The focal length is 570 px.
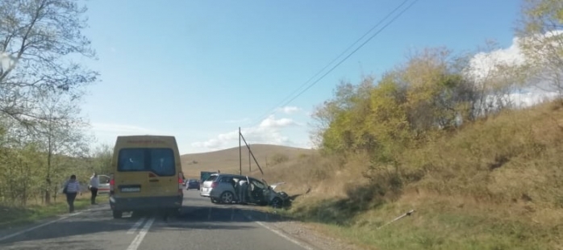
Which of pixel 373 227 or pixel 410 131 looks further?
pixel 410 131

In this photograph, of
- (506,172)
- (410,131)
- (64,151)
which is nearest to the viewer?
(506,172)

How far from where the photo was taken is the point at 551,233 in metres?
11.1

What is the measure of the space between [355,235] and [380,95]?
13.0 m

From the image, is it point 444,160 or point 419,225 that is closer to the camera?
point 419,225

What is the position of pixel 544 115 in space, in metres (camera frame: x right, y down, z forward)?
(8.68, -0.31, 18.69)

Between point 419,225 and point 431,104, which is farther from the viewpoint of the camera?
point 431,104

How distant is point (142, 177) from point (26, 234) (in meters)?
4.02

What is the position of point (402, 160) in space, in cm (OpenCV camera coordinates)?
(479, 138, 2230)

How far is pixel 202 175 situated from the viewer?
222 ft

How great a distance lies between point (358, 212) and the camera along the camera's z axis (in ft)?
69.1

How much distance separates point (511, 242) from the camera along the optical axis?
1139 centimetres

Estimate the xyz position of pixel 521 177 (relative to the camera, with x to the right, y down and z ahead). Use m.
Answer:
(5.98, 1.32, 14.08)

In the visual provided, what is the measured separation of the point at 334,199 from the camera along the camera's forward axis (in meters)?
25.3

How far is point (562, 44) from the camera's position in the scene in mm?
20109

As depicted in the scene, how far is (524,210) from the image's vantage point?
12844 millimetres

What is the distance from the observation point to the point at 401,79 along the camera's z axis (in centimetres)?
2870

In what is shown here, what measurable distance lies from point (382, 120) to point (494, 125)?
656 cm

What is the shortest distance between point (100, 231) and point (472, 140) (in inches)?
499

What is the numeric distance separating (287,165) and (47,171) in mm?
33886

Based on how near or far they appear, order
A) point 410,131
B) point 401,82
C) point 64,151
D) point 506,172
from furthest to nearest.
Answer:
point 64,151, point 401,82, point 410,131, point 506,172

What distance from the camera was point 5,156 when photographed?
2455cm

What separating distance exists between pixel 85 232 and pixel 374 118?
1513cm
